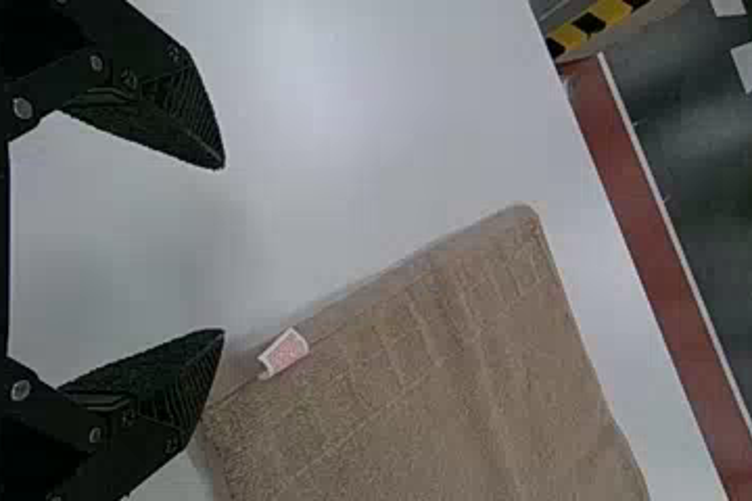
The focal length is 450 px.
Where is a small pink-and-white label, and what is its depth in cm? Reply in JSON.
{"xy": [285, 351], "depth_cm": 23.9}
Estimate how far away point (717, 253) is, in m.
3.273
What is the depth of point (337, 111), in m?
0.322
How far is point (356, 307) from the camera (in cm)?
28.8
